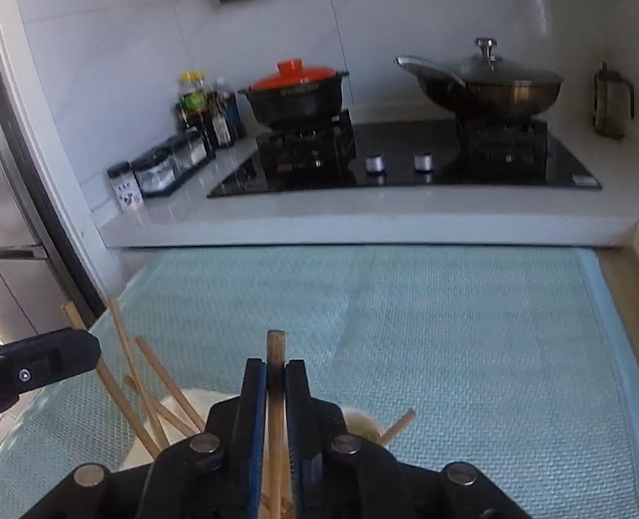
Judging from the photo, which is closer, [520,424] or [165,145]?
[520,424]

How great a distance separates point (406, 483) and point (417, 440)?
274mm

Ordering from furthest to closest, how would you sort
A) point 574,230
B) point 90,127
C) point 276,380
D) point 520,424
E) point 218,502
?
point 90,127, point 574,230, point 520,424, point 276,380, point 218,502

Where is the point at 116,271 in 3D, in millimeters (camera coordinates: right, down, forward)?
(-462, 26, 770)

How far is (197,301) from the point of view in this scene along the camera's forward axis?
0.54 metres

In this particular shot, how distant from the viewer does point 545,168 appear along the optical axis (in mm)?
593

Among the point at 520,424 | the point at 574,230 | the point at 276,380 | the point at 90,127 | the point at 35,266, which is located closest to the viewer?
the point at 276,380

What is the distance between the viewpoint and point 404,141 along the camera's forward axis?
0.80m

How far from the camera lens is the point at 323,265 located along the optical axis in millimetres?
554

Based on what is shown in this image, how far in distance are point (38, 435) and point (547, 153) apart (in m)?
0.97

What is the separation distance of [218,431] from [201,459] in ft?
0.05

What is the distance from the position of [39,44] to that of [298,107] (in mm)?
570

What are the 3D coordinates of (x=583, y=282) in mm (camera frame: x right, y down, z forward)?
(365, 27, 421)

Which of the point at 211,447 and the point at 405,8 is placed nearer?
the point at 211,447

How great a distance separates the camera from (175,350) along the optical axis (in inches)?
17.94

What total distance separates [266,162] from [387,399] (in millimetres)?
592

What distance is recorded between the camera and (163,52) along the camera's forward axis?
89.5 cm

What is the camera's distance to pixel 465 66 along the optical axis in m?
0.60

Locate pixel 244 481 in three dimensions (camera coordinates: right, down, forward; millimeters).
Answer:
(-15, 47, 68)

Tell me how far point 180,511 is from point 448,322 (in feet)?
1.35

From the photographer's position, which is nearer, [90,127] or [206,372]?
[206,372]

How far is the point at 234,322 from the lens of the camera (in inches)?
19.09

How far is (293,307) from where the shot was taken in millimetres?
492
